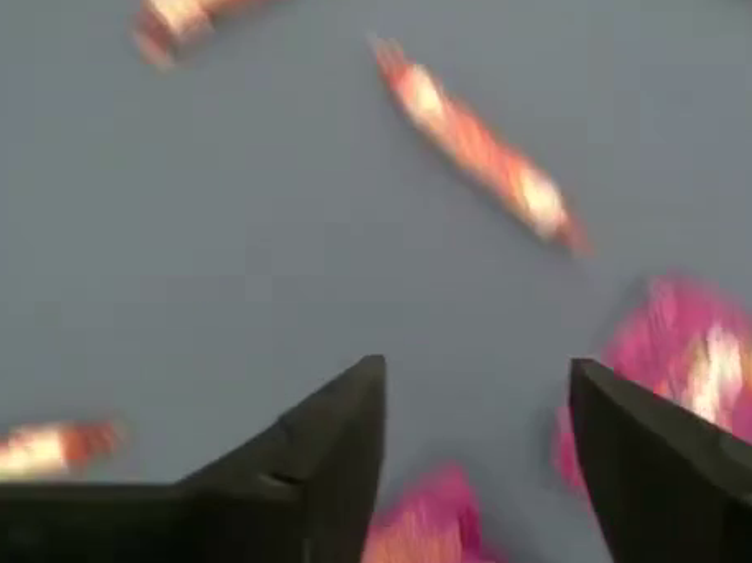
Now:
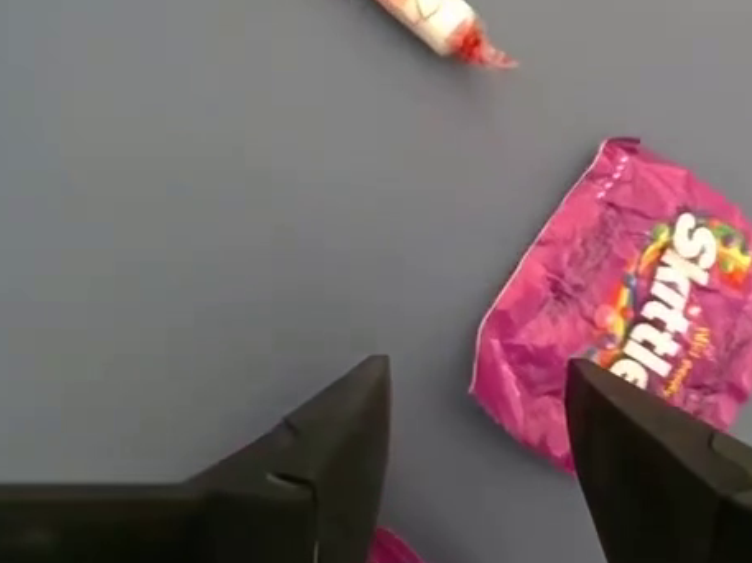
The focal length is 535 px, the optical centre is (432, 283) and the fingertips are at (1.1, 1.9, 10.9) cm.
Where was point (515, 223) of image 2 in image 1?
[585, 334]
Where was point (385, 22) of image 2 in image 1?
[501, 211]
